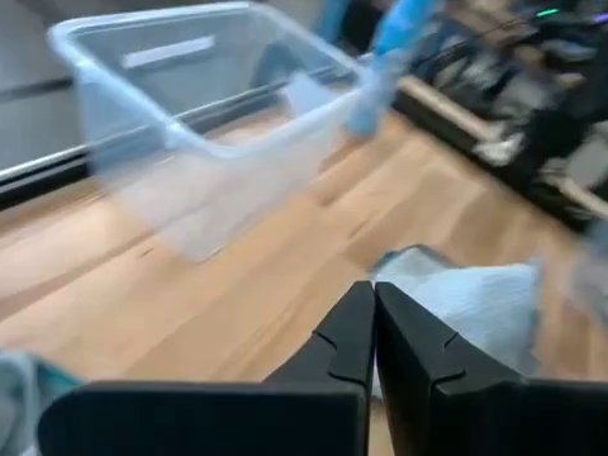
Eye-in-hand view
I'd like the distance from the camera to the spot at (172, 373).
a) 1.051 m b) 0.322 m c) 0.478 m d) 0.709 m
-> b
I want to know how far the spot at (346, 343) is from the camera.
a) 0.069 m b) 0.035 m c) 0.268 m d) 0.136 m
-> a
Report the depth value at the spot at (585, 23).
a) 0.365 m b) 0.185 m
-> a
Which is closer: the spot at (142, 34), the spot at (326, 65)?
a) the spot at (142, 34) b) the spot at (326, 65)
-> a
